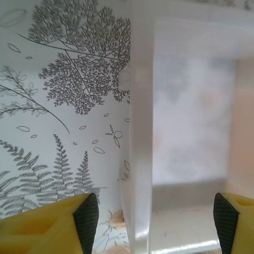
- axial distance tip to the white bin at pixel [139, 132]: 0.02 m
